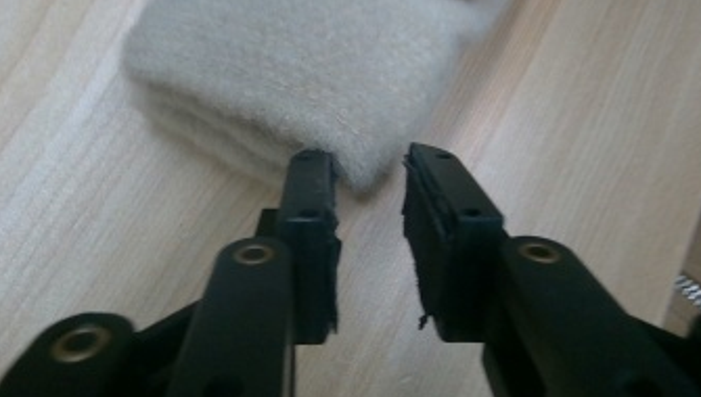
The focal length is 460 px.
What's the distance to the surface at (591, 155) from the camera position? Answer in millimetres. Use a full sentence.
In camera coordinates, the surface at (591, 155) has a depth of 162 millimetres.
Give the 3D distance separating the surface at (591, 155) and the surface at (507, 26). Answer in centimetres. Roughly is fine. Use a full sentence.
The 3D distance between the surface at (591, 155) and the surface at (507, 26) comes to 6 centimetres.
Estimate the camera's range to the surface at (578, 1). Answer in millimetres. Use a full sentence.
The camera sees the surface at (578, 1) at a depth of 172 millimetres.
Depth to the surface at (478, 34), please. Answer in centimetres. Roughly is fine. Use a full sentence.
Measured from the camera, the surface at (478, 34) is 16 centimetres away.
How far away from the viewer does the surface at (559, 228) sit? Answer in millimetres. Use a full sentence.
The surface at (559, 228) lies at roughly 156 millimetres from the camera.
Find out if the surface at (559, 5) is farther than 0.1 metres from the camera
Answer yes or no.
Yes.
